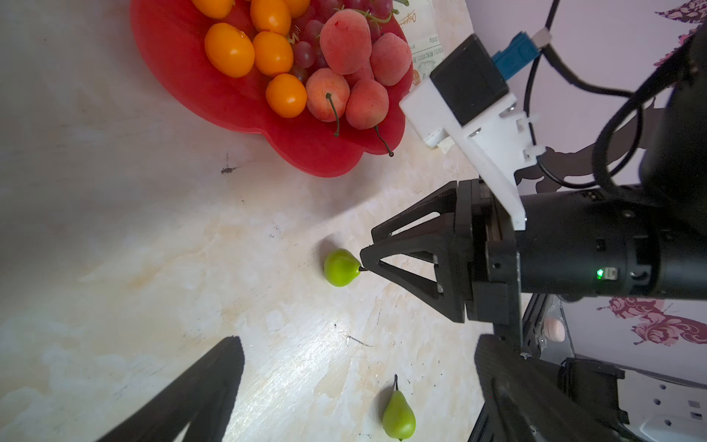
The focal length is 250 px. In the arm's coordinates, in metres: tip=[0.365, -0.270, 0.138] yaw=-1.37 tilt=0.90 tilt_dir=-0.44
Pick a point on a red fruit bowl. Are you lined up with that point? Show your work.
Red fruit bowl: pixel (170, 26)
Where the gripper would land if lowered vertically: (256, 311)
Offset right in the picture ≈ -0.077 m
Offset up in the picture ≈ 0.166 m
Picture right, in the arm's axes = (cos(yaw), sin(yaw)) = (cos(-1.37), sin(-1.37)) = (0.199, -0.980)
Picture up, in the arm's axes = (-sin(yaw), cos(yaw)) = (0.980, 0.199)
Move = offset right × picture right + offset up × picture up = -0.077 × (0.199, -0.980) + 0.166 × (0.980, 0.199) = (0.147, 0.108) m
New position = tip + move = (0.365, -0.270) + (0.147, 0.108) = (0.512, -0.162) m
Distance to move = √(0.147² + 0.108²) = 0.182 m
Lined up (within 0.02 m)? 0.182 ≥ 0.02, so no
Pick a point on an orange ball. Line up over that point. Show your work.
Orange ball: pixel (273, 48)
Where the gripper would land if lowered vertically: (256, 311)
Offset right in the picture ≈ -0.013 m, ignoring height (the point only appears right of the landing spot because of the viewpoint)
Offset up in the picture ≈ 0.189 m
Picture right, in the arm's axes = (cos(yaw), sin(yaw)) = (cos(-1.37), sin(-1.37)) = (0.199, -0.980)
Picture up, in the arm's axes = (-sin(yaw), cos(yaw)) = (0.980, 0.199)
Move = offset right × picture right + offset up × picture up = -0.013 × (0.199, -0.980) + 0.189 × (0.980, 0.199) = (0.183, 0.050) m
New position = tip + move = (0.365, -0.270) + (0.183, 0.050) = (0.548, -0.220) m
Distance to move = √(0.183² + 0.050²) = 0.190 m
Already lined up (within 0.02 m)? 0.190 ≥ 0.02, so no
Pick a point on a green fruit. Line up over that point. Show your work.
Green fruit: pixel (342, 266)
Where the gripper would land if lowered vertically: (256, 311)
Offset right in the picture ≈ 0.062 m
Offset up in the picture ≈ 0.032 m
Picture right, in the arm's axes = (cos(yaw), sin(yaw)) = (cos(-1.37), sin(-1.37)) = (0.199, -0.980)
Picture up, in the arm's axes = (-sin(yaw), cos(yaw)) = (0.980, 0.199)
Move = offset right × picture right + offset up × picture up = 0.062 × (0.199, -0.980) + 0.032 × (0.980, 0.199) = (0.044, -0.054) m
New position = tip + move = (0.365, -0.270) + (0.044, -0.054) = (0.409, -0.324) m
Distance to move = √(0.044² + (-0.054)²) = 0.070 m
Already lined up (within 0.02 m)? 0.070 ≥ 0.02, so no
